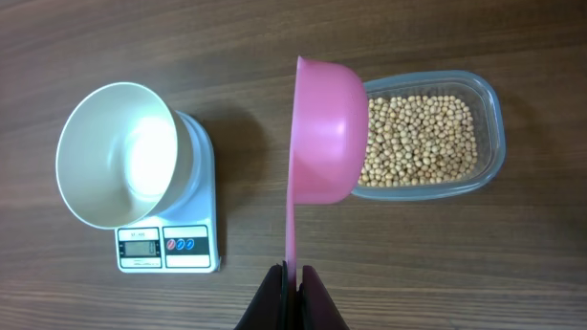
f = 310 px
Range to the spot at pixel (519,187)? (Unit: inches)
About 13.0 in.
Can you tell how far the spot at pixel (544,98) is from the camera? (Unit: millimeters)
About 335 mm.
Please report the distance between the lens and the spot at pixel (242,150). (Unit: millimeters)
About 419 mm.
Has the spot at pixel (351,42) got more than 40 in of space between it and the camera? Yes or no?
No.
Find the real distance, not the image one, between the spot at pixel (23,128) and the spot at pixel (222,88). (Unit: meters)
About 0.382 m.
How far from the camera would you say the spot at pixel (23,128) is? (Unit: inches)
About 20.9 in.
